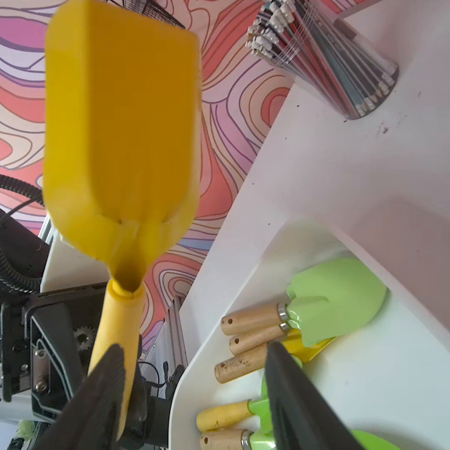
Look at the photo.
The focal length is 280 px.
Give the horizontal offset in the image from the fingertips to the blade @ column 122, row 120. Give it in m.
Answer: 0.026 metres to the left
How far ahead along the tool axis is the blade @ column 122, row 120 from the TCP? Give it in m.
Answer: around 0.039 metres
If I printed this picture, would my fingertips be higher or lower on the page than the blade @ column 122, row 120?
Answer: lower
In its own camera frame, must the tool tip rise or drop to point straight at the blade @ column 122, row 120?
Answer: up
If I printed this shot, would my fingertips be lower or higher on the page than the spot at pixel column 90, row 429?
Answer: higher
